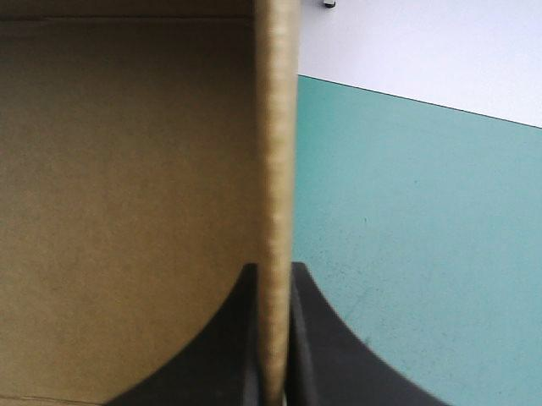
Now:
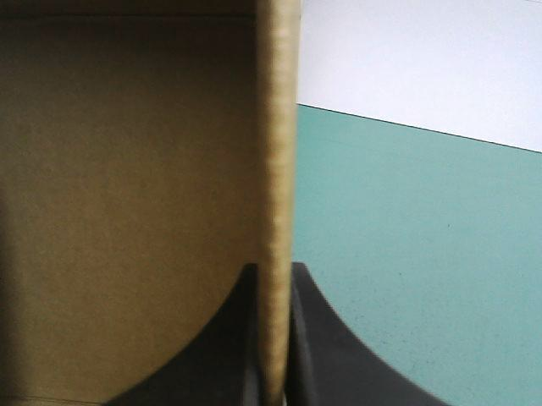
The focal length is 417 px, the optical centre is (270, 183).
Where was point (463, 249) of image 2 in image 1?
[426, 201]
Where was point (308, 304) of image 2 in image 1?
on the gripper
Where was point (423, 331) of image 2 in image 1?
[378, 265]
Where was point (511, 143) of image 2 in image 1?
[489, 111]
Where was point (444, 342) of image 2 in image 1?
[395, 275]
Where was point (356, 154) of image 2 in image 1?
[342, 117]
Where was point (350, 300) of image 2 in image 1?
[318, 237]
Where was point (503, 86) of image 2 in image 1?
[481, 57]
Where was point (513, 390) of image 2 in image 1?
[451, 317]
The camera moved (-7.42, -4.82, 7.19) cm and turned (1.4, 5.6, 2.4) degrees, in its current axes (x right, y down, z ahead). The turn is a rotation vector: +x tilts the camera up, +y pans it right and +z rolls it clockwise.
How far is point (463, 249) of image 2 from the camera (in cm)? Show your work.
In image 1: (426, 201)
Lens distortion: small
Corrected for the turn = (426, 201) rotated by (-1.4, -5.6, -2.4) degrees = (382, 205)
Parallax in x = 382 - 463 = -81 px
Pixels from centre = 382 - 270 = 112 px
Depth = (focal length × move right - pixels from centre × move ahead) / parallax = (417 × (-7.42) - 112 × 7.19) / (-81) = (-3094.14 - 805.28) / (-81) = -3899.42 / (-81) = 48.1 cm
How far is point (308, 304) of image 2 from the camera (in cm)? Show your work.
In image 1: it moves with the camera, so can't triangulate
Depth by eye ≈ 9.4 cm
